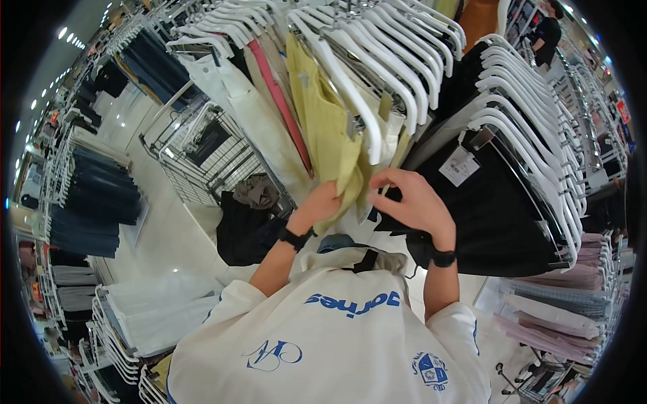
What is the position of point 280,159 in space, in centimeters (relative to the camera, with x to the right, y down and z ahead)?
(-16.8, -15.4, 75.5)

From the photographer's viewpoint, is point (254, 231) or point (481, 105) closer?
point (481, 105)

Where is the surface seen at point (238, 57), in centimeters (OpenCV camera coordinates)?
(-19.7, -32.7, 35.8)

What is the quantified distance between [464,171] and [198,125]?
3.469ft

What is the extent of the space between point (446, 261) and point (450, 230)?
0.178ft

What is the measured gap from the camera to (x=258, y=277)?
0.38 metres

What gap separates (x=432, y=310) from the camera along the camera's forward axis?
13.21 inches

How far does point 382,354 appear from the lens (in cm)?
18.8

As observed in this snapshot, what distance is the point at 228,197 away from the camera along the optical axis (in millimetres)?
1045

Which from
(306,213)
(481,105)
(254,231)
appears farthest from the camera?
(254,231)

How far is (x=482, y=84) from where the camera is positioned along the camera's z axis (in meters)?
0.24

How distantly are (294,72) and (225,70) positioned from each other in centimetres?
16.6

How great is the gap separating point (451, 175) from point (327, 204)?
269mm

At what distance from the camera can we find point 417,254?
0.33 meters

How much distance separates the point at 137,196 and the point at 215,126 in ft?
4.50

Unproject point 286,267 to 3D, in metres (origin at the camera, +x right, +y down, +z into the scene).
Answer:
(-0.077, 0.133, 0.396)

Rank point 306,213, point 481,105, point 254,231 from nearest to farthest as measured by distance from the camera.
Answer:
point 481,105, point 306,213, point 254,231

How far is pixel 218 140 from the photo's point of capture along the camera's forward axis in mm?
987

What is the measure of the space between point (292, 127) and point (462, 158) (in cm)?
55.7

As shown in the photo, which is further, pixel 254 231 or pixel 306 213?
pixel 254 231

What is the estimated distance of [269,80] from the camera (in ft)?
1.54

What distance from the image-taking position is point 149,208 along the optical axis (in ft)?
5.28
